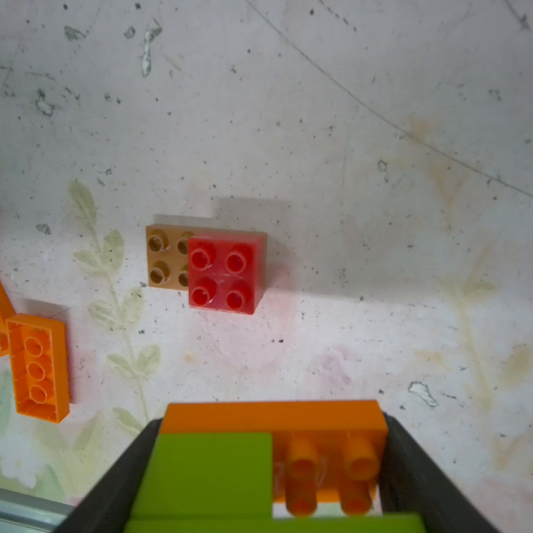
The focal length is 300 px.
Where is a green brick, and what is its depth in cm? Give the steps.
Position in the image: (208, 474)
Edges: (143, 476), (271, 475)
Span in the image = sqrt((271 - 143)^2 + (476 - 475)^2) = 128 px
Physical span: about 3.0 cm
Distance = focal length * physical span / span in the image = 300 * 3.0 / 128 = 7.0 cm
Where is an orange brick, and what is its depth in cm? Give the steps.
Position in the image: (37, 335)
Edges: (35, 316), (41, 418)
Span in the image = sqrt((41 - 35)^2 + (418 - 316)^2) = 102 px
Physical span: about 6.6 cm
Distance = focal length * physical span / span in the image = 300 * 6.6 / 102 = 19.4 cm
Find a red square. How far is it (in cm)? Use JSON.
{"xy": [226, 255], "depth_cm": 13.3}
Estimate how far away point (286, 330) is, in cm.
16.9
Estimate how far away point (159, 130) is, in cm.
15.5
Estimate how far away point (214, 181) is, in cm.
15.6
